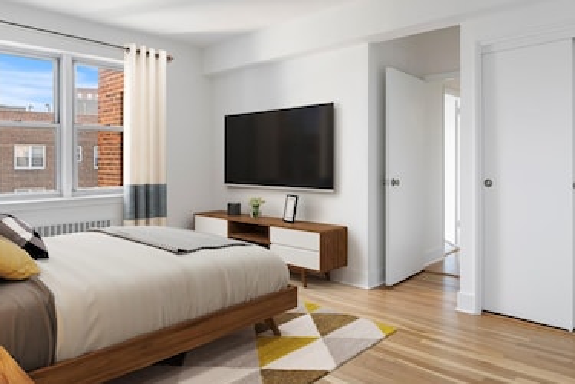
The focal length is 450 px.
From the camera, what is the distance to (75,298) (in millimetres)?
2147

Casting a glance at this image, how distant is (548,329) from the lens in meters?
3.09

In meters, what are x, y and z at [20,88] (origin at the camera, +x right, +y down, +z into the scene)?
(-2.50, -0.99, 4.36)

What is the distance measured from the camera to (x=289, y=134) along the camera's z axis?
4.64 meters

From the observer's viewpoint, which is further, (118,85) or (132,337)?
(118,85)

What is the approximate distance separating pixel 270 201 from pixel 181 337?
268 centimetres

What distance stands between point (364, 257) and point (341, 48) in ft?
6.47

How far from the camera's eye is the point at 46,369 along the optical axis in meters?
2.01

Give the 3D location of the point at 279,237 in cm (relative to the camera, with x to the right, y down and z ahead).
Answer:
(-6, 42, 440)

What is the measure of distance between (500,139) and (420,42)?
1.77m

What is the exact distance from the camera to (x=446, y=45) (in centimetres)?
452

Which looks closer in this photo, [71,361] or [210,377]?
[71,361]

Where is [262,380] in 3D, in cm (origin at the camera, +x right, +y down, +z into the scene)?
(-12, 97, 247)

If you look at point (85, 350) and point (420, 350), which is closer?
point (85, 350)

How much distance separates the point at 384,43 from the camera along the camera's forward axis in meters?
4.12

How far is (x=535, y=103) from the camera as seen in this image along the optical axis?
10.1 ft

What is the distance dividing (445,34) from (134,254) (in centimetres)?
358

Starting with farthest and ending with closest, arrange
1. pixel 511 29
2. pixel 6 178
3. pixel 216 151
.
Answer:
pixel 216 151, pixel 6 178, pixel 511 29

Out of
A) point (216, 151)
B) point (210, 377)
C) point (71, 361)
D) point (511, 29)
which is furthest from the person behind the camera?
point (216, 151)

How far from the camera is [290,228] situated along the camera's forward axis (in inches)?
170

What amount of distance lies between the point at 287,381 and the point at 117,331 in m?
0.89

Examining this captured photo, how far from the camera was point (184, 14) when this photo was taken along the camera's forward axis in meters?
4.21

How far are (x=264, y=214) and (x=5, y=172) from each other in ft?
8.14
